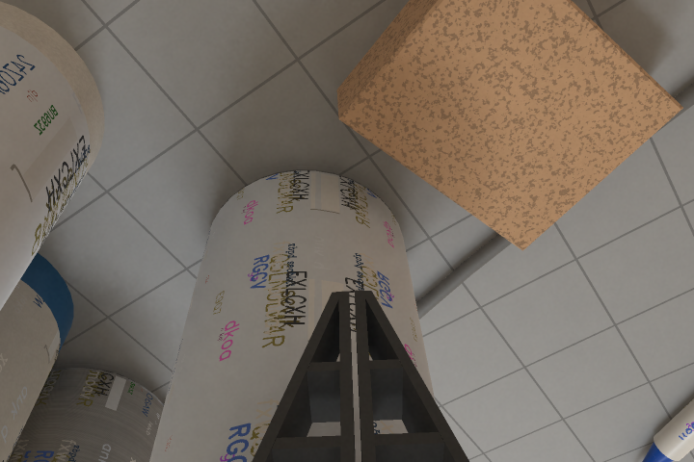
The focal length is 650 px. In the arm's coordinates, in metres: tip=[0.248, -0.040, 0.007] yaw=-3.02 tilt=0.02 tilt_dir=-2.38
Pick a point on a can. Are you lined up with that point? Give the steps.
Can: pixel (278, 309)
Spot straight below the gripper: (338, 105)
Gap right in the picture ≈ -0.016 m
Gap up in the picture ≈ -0.019 m
Picture right, in the arm's axes = (cos(yaw), sin(yaw)) = (cos(-3.02), sin(-3.02)) = (-0.993, -0.121)
Picture up, in the arm's axes = (-sin(yaw), cos(yaw)) = (0.121, -0.993)
Move = gap right · picture right + gap up · picture up = -0.016 · (-0.993, -0.121) + (-0.019) · (0.121, -0.993) = (0.014, 0.021) m
Target = tip + move = (0.248, -0.040) + (0.014, 0.021) = (0.262, -0.019) m
Distance to move = √(0.014² + 0.021²) = 0.025 m
Lined up (within 0.02 m)? 0.025 ≥ 0.02, so no
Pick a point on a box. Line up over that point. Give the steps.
Box: pixel (503, 106)
Spot straight below the gripper: (338, 105)
Gap right in the picture ≈ 0.043 m
Gap up in the picture ≈ 0.007 m
Picture right, in the arm's axes = (cos(yaw), sin(yaw)) = (cos(-3.02), sin(-3.02)) = (-0.993, -0.121)
Picture up, in the arm's axes = (-sin(yaw), cos(yaw)) = (0.121, -0.993)
Move = gap right · picture right + gap up · picture up = 0.043 · (-0.993, -0.121) + 0.007 · (0.121, -0.993) = (-0.042, -0.012) m
Target = tip + move = (0.248, -0.040) + (-0.042, -0.012) = (0.206, -0.052) m
Distance to move = √((-0.042)² + (-0.012)²) = 0.044 m
Lined up before moving (within 0.02 m)? 0.044 ≥ 0.02, so no
